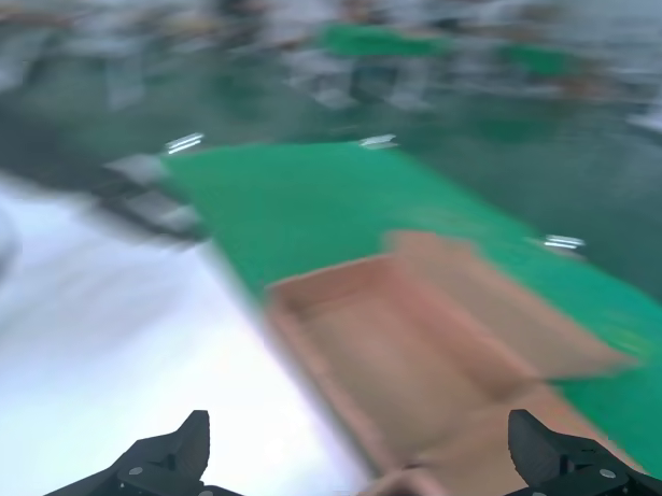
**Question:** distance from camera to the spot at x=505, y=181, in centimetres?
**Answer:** about 308.7 centimetres

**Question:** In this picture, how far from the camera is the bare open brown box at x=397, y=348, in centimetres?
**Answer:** about 49.6 centimetres

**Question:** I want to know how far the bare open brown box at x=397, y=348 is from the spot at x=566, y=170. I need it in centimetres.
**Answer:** about 357.5 centimetres

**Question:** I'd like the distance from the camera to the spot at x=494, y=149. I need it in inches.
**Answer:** about 144.8 inches

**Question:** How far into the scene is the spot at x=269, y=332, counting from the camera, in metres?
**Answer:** about 0.471 metres

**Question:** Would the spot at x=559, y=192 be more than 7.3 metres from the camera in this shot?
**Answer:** nope

